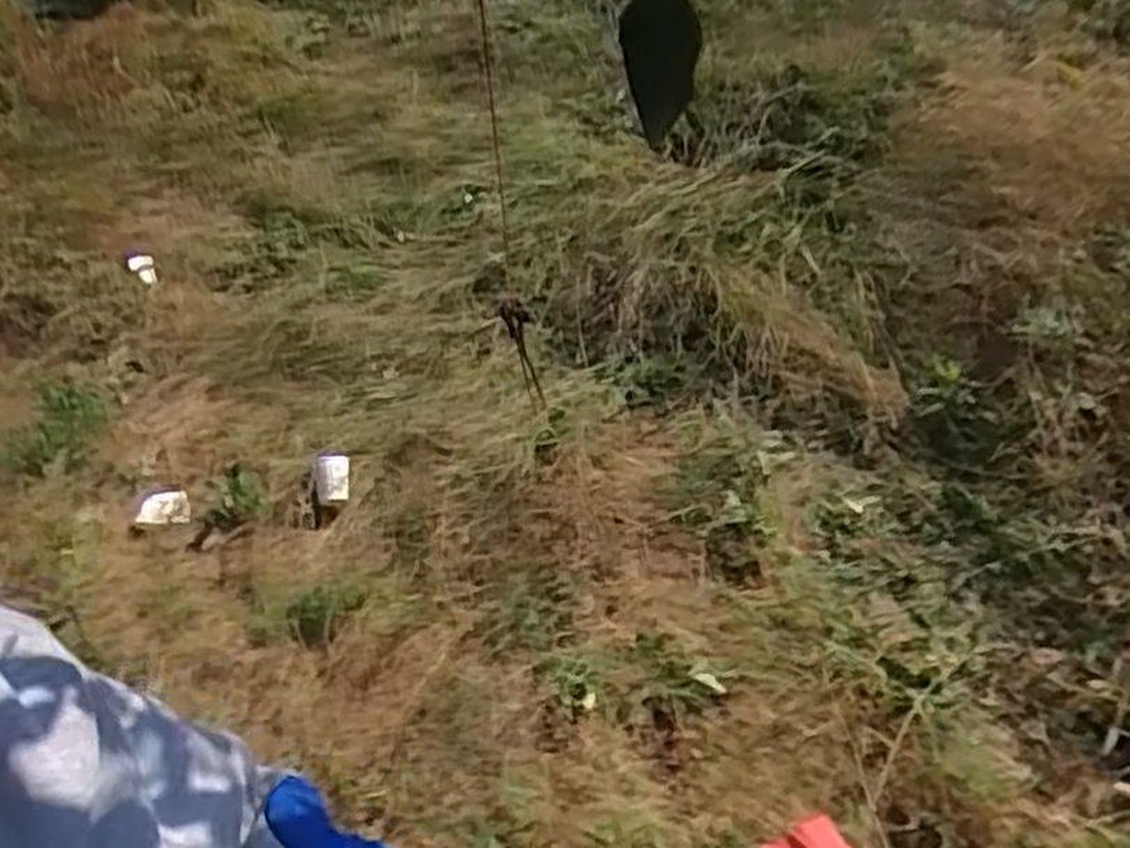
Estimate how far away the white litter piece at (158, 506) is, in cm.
167.9
